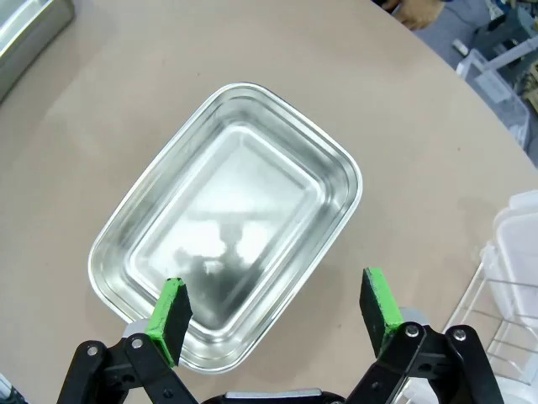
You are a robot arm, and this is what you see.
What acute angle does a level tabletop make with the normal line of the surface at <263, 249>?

89°

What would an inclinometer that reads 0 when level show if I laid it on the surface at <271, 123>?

88°

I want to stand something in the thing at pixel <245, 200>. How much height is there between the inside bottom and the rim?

5.3cm

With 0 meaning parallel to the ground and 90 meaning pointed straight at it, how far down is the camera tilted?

80°

